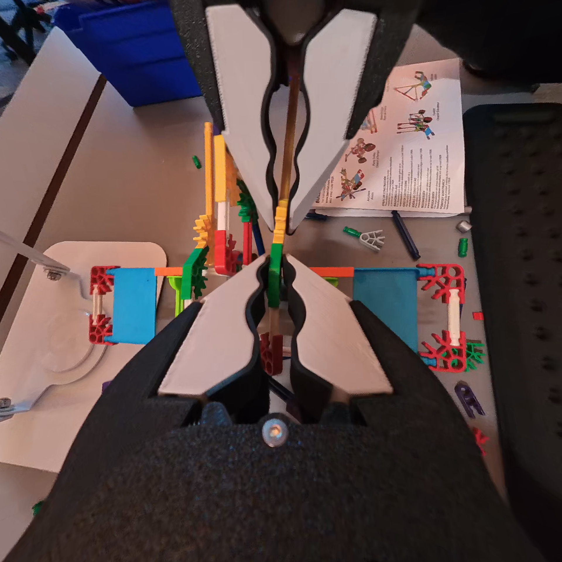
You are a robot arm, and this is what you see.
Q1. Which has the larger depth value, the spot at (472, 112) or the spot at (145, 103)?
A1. The spot at (145, 103)

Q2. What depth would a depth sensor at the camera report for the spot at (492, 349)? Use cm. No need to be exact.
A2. 19 centimetres

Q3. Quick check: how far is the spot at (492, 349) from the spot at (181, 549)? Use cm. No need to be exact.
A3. 24 centimetres

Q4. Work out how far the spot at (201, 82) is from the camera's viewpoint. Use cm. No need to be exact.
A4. 10 centimetres

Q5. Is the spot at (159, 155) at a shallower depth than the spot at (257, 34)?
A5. No

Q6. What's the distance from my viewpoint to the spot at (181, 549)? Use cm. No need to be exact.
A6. 4 centimetres

